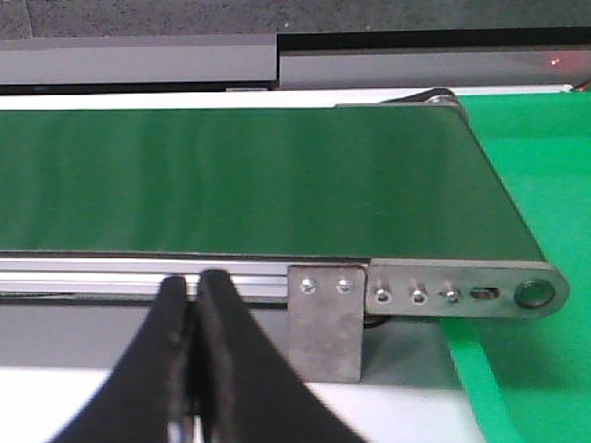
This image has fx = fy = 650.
Q: Fingers open to 20 mm. Is the metal bracket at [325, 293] narrow enough for them?
A: No
Q: Hey, in this wrist-cam shot, is the green tray at [543, 380] down or up from the metal bracket?
A: Down
Q: I'm trying to figure out the layout here. Is the green tray at [543, 380] on the left or the right of the metal bracket in the photo?
A: Right
